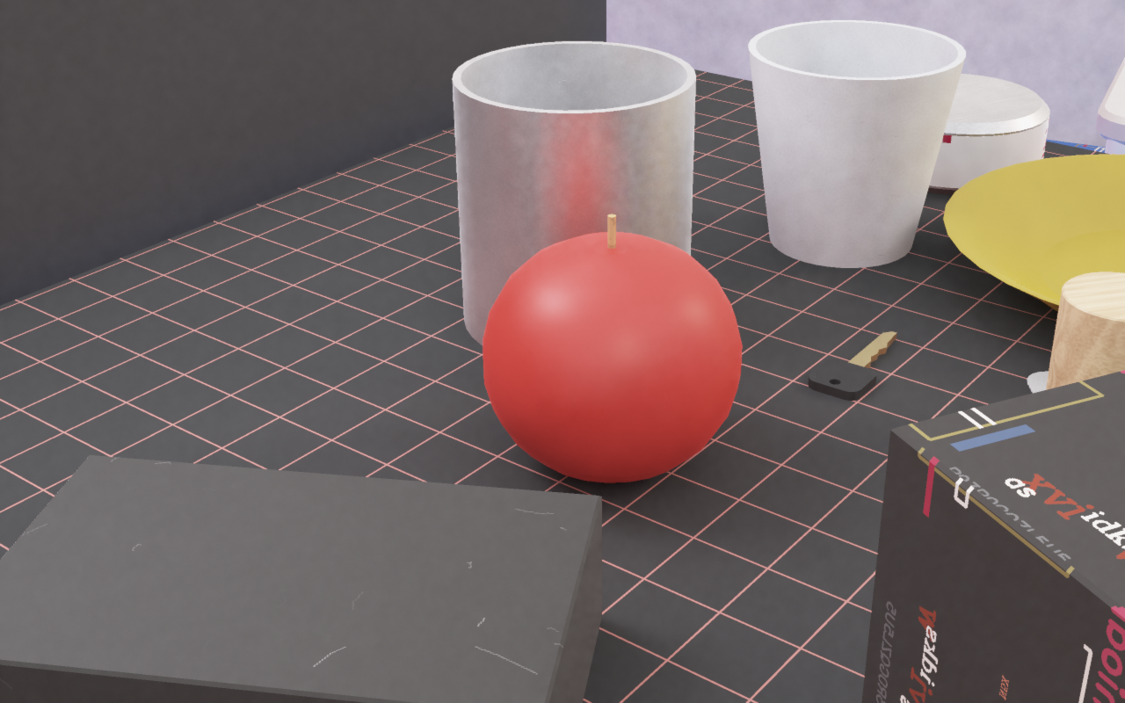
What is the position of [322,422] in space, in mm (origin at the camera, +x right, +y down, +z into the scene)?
(-82, 24, 500)

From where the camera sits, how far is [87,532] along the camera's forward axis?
0.371 meters

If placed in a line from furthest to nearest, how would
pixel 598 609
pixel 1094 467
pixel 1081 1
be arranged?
1. pixel 1081 1
2. pixel 598 609
3. pixel 1094 467

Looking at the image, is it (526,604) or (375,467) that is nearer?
(526,604)

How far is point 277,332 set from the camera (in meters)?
0.561

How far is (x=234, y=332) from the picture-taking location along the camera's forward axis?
56.1 centimetres

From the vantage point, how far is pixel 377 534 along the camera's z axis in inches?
14.50

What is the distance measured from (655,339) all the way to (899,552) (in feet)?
0.550

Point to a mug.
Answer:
(567, 155)

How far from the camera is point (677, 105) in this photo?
0.506m

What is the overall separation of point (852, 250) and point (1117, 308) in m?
0.152

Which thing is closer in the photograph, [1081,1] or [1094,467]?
[1094,467]

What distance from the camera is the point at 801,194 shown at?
0.595 meters

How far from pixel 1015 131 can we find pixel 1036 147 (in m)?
0.020

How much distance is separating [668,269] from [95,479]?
173 millimetres

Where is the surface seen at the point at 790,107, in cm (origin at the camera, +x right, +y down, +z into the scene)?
(9.0, -9.6, 57.7)

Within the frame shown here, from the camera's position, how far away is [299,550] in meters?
0.363

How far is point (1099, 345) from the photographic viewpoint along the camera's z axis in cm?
46.3

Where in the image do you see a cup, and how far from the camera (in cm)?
(850, 134), 57.1 cm
